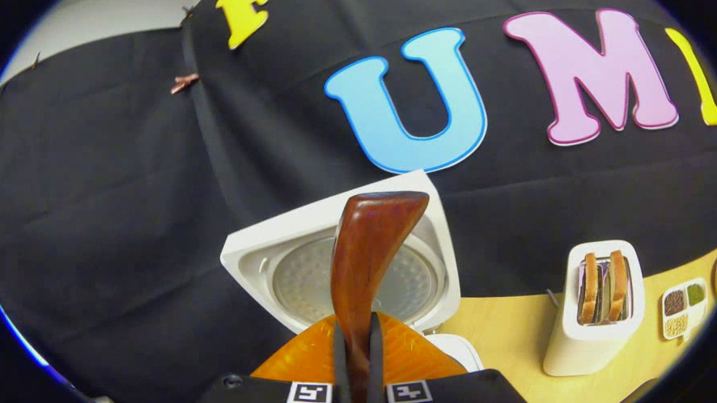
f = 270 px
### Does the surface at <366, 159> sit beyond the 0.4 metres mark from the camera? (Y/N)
Y.

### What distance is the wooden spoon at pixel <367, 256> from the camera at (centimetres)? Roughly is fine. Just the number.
10

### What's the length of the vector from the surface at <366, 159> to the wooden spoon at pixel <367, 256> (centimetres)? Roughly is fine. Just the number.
49

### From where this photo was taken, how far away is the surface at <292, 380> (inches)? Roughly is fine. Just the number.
3

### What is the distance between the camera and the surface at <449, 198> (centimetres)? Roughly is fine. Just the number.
54

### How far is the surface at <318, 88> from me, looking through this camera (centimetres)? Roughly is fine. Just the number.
53

